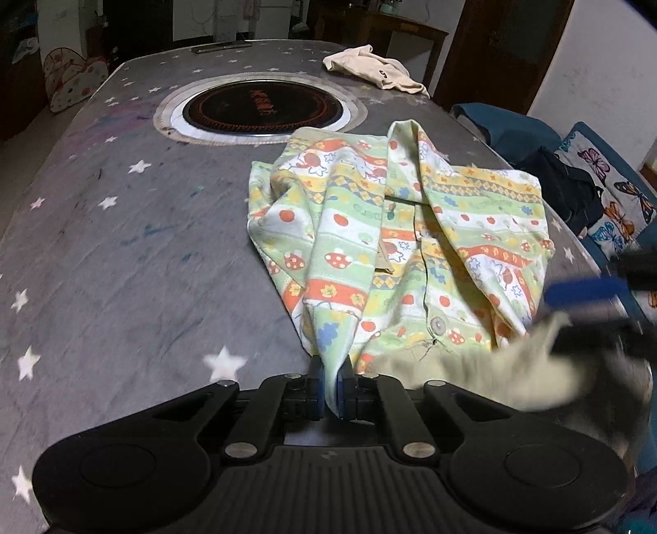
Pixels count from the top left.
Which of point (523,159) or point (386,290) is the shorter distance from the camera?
point (386,290)
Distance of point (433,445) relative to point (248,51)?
approximately 85.8 centimetres
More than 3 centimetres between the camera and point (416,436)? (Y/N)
Y
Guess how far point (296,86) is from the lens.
approximately 43.9 centimetres
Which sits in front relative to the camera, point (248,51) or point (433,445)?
point (433,445)
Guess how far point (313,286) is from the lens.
approximately 15.9 centimetres
